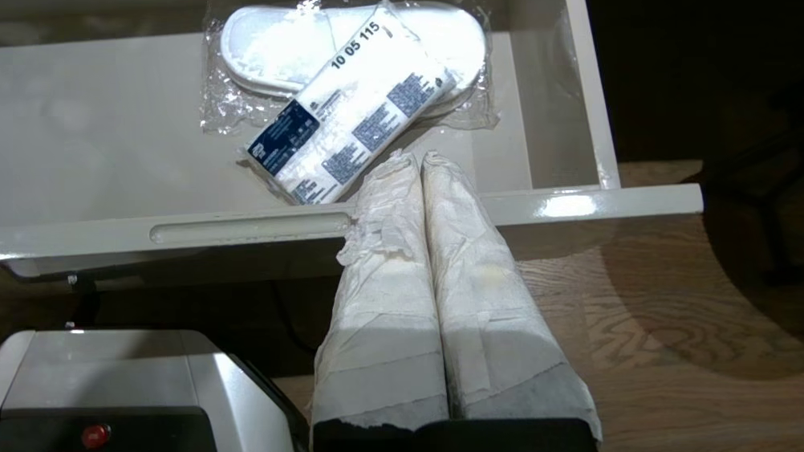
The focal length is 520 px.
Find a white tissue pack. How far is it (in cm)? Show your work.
Pixel: (381, 80)
Endpoints: (273, 182), (419, 41)
Size in pixels = √((419 - 273)² + (182 - 41)²) = 203 px
Real size ≈ 19.3 cm
Depth = focal length × real size / size in pixels = 520 × 19.3 / 203 = 49.4 cm
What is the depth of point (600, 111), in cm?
39.0
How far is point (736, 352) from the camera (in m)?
0.88
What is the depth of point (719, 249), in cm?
91.9
